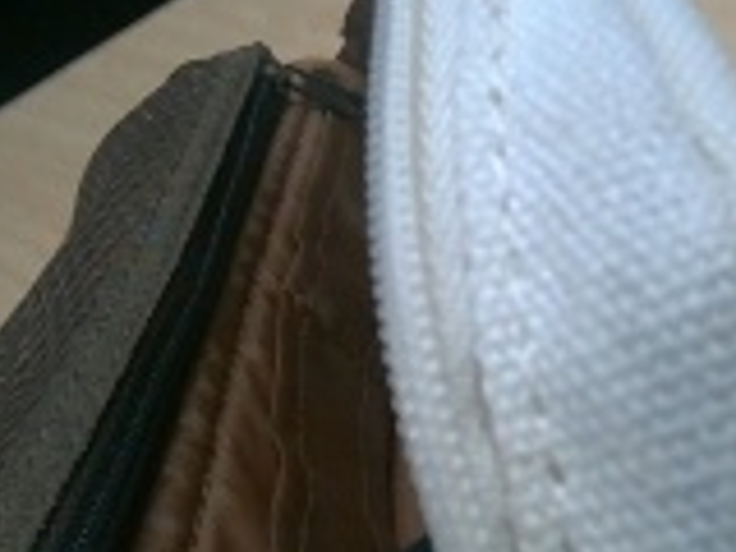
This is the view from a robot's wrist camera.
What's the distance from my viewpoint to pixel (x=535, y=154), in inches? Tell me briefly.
Pixel (x=535, y=154) sits 2.6 in from the camera.
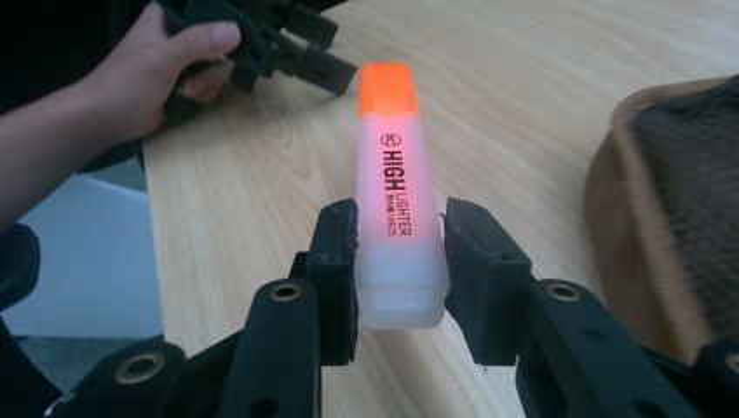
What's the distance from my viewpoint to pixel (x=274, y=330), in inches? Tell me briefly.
Pixel (x=274, y=330) sits 2.4 in from the camera.
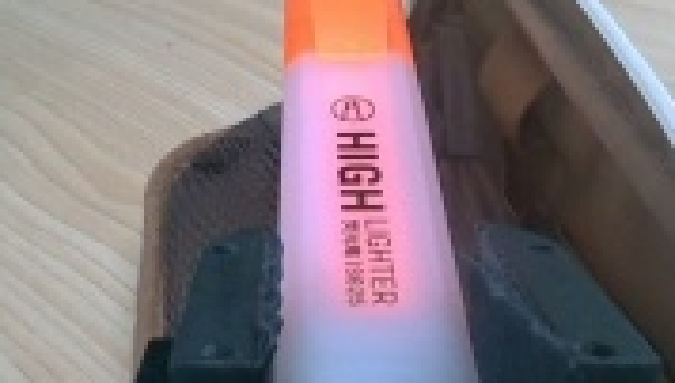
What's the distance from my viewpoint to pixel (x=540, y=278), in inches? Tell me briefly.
Pixel (x=540, y=278) sits 3.5 in from the camera.
